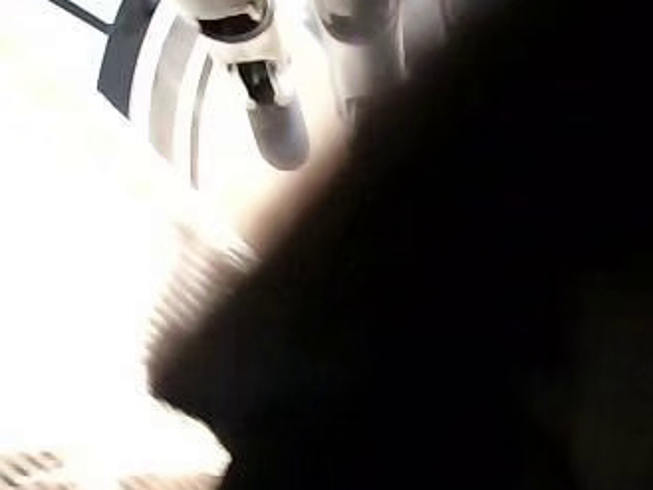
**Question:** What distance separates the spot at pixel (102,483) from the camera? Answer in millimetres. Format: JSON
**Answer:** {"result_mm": 208}

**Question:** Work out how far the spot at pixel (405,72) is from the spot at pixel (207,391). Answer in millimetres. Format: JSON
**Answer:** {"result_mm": 67}

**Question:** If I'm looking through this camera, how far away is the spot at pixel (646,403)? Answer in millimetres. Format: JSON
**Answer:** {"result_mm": 62}

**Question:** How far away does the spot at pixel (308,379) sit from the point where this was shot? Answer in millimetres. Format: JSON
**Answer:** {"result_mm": 100}

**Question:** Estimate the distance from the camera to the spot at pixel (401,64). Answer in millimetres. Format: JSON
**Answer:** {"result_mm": 104}

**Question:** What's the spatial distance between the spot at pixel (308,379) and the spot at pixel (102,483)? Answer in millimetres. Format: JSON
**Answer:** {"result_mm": 142}

